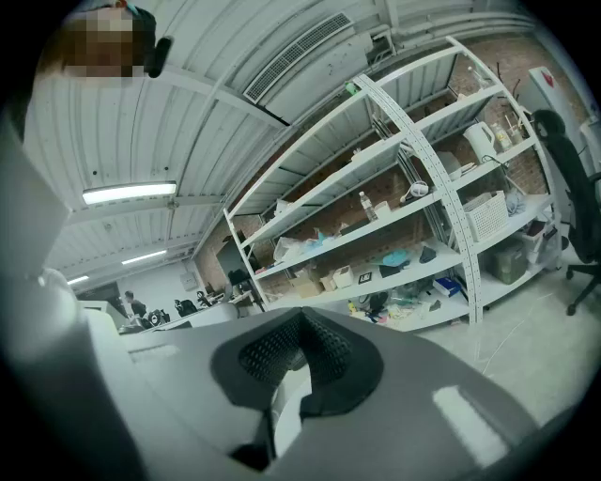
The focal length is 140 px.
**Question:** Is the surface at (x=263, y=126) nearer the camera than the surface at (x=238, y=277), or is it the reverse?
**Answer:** surface at (x=263, y=126)

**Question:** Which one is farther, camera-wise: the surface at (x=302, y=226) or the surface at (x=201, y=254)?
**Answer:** surface at (x=201, y=254)

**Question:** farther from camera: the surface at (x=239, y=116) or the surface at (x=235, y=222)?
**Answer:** surface at (x=235, y=222)

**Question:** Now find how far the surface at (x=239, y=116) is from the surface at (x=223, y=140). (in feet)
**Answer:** 1.3

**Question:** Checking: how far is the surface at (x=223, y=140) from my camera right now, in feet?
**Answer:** 5.1

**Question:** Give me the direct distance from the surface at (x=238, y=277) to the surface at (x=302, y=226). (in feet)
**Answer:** 4.6

